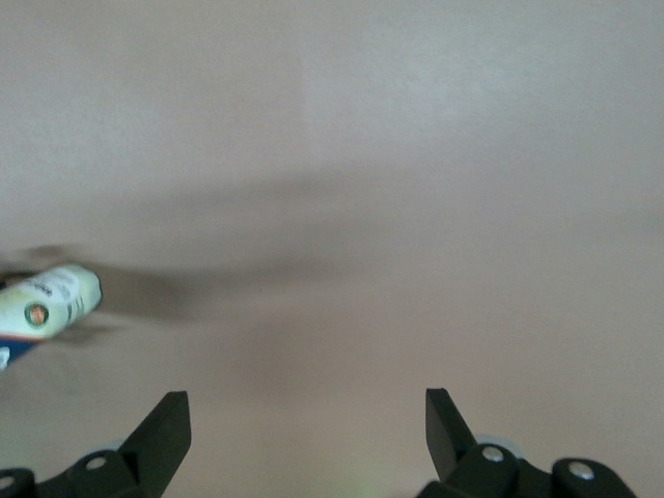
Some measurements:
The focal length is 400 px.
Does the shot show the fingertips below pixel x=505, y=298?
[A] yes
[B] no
A
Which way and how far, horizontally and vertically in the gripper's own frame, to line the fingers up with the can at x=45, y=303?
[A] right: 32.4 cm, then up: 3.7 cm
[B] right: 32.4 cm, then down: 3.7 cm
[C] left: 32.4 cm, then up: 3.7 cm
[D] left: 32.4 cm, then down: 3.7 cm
D
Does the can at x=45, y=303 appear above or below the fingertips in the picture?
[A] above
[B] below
A
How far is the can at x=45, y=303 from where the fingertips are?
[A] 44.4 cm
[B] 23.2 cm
A
